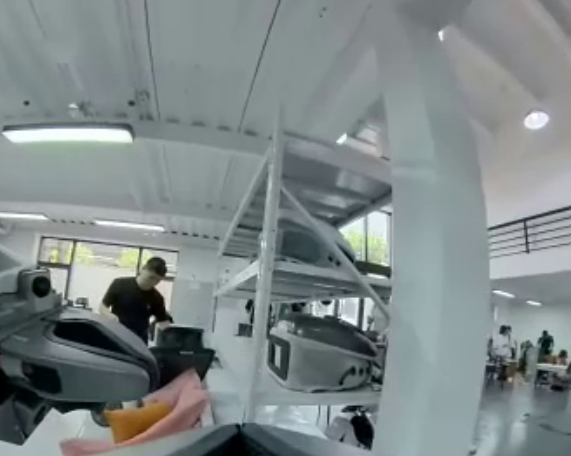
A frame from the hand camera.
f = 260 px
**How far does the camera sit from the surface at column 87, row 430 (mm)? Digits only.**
821

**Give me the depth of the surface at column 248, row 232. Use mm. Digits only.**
1877

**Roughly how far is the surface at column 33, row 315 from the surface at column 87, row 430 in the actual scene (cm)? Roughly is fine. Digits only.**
141

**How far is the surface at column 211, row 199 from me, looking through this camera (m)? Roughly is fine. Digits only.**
3.91

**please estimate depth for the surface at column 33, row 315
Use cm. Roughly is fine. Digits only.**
13

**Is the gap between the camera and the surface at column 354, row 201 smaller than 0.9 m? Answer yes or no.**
no

